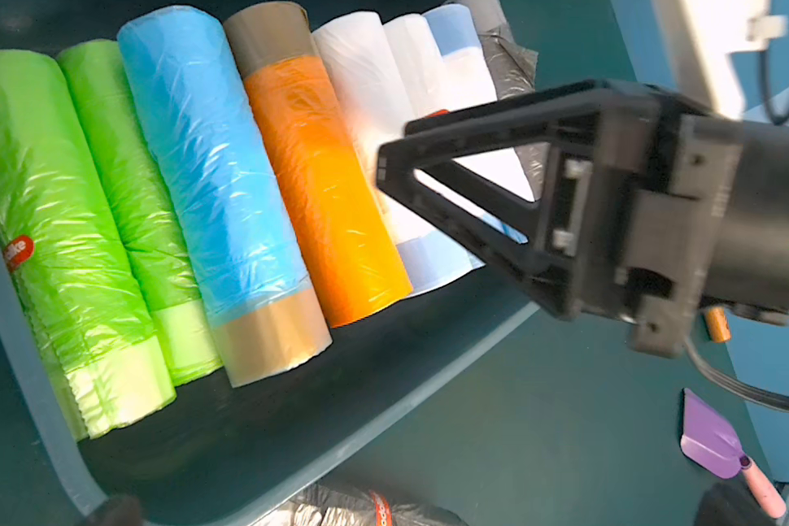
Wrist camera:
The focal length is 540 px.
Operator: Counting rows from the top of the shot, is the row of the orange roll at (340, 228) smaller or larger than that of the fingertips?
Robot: The row number is smaller for the orange roll at (340, 228).
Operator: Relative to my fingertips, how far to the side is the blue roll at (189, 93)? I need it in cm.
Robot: Estimate: 8.9 cm left.
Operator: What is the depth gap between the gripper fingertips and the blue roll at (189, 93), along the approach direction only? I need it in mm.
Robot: Approx. 148 mm.
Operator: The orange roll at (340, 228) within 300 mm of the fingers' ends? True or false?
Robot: true
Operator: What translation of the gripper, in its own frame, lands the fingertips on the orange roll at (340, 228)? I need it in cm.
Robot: Shift 3.3 cm left, 3.6 cm down and 14.9 cm forward.
